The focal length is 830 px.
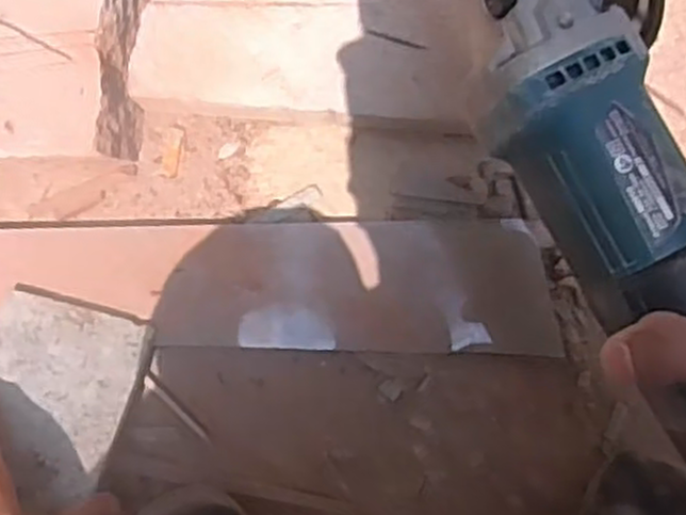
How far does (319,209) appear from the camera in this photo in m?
0.57

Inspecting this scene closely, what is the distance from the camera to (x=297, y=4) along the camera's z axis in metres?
0.49

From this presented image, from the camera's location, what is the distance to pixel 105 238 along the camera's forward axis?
550mm

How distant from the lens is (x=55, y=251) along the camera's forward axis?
21.79 inches

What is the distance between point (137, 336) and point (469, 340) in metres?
0.22

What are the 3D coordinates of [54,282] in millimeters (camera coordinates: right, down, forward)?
(-193, 16, 555)

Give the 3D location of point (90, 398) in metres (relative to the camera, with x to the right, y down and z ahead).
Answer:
(-0.158, 0.087, 0.520)

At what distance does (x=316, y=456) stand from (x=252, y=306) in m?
0.11

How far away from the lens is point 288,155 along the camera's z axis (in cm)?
56.7

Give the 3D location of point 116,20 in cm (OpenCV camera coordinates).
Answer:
(-14.2, -14.8, 51.2)

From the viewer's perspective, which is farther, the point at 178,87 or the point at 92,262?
the point at 92,262

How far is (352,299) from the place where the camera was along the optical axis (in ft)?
1.82

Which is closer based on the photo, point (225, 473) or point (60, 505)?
point (60, 505)

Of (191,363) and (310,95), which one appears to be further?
(191,363)

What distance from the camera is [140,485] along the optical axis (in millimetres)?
564

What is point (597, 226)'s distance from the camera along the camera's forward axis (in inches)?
12.68

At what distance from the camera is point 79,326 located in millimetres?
539

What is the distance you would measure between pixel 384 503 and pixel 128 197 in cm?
27.0

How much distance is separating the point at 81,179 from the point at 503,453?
344 millimetres

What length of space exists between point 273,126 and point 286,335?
143 millimetres

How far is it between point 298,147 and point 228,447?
209 mm
